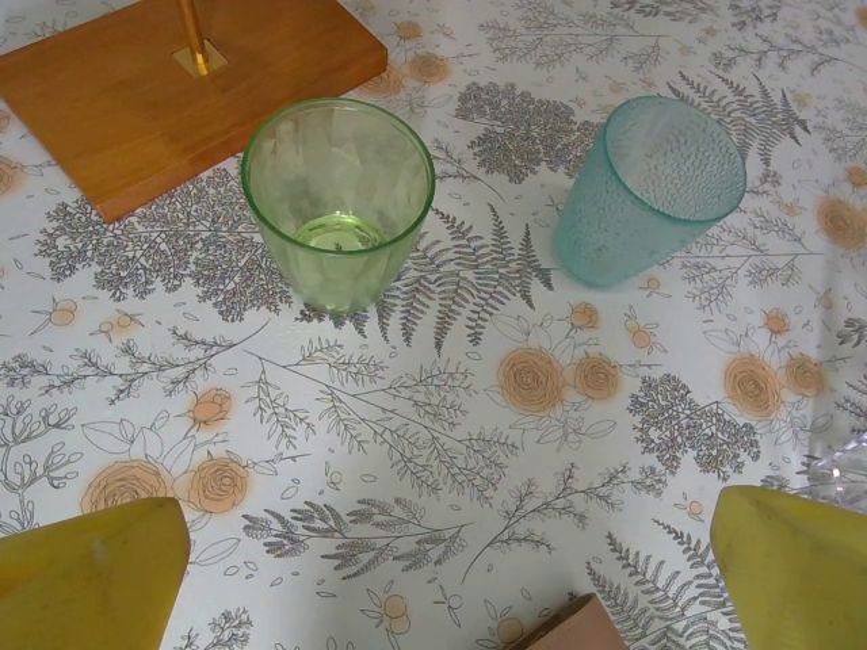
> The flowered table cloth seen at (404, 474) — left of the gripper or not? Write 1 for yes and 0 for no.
1
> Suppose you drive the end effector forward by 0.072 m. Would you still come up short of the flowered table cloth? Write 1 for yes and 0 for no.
1
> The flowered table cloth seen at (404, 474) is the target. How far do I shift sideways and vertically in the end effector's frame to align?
left 0.020 m, down 0.119 m
